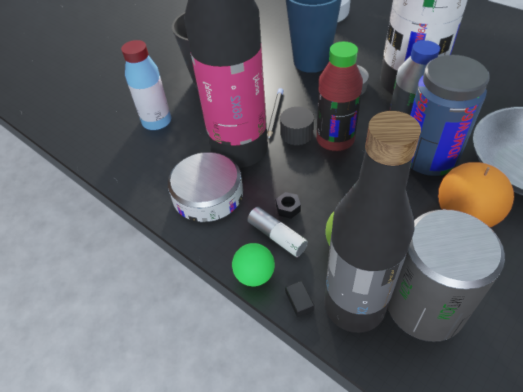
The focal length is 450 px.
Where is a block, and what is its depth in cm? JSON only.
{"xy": [299, 299], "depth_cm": 43.5}
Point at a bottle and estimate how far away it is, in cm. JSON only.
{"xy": [373, 226], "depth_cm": 30.6}
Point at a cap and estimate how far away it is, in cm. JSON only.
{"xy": [297, 125], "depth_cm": 57.1}
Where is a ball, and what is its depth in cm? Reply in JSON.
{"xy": [253, 265], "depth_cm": 43.1}
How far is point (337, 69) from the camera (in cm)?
49.7
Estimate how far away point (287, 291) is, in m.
0.442
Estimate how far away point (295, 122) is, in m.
0.574
